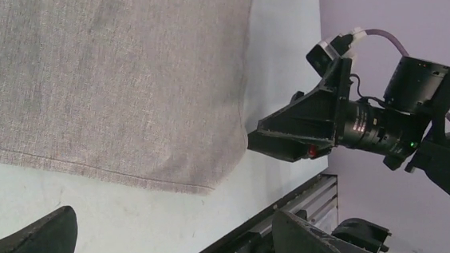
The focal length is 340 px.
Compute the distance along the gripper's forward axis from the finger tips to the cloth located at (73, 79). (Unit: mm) 158 millimeters
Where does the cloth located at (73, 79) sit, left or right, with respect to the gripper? Left
